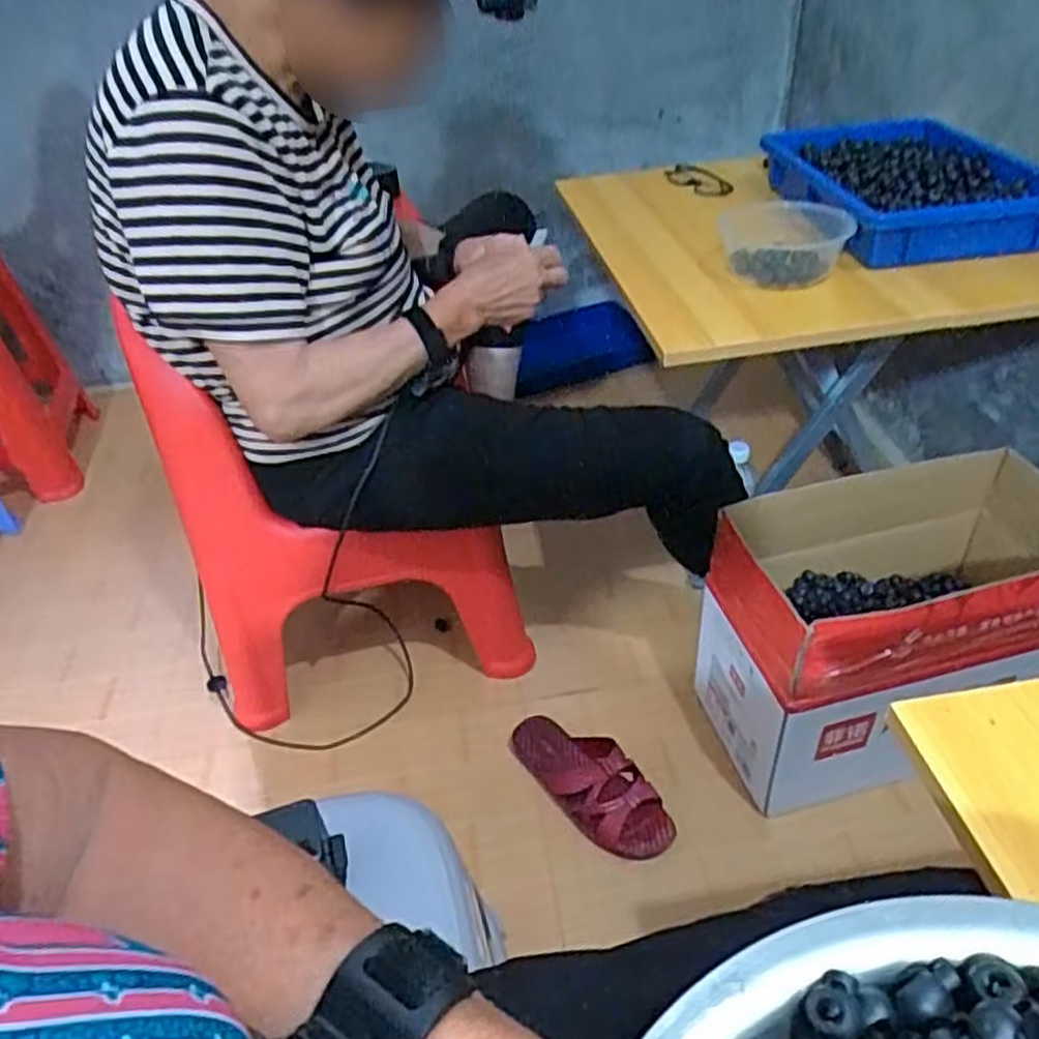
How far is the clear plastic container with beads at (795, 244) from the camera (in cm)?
96.8
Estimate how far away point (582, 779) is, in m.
0.952
